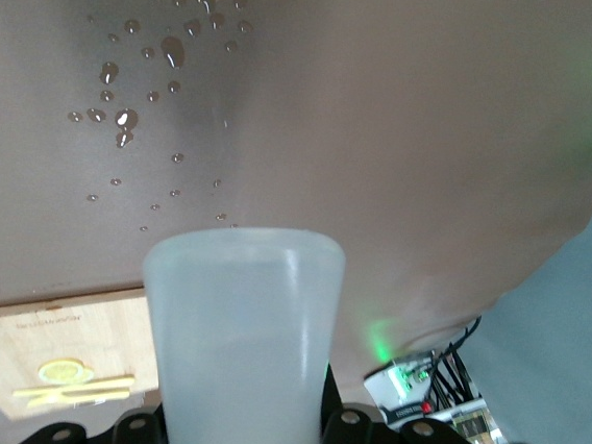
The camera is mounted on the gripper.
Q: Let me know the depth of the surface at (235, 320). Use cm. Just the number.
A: 12
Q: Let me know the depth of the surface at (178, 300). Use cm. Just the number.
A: 13
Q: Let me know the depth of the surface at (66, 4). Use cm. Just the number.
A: 25
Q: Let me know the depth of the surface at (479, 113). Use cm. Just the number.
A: 46
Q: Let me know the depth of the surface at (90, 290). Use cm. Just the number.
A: 48
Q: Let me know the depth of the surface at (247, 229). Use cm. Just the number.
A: 13
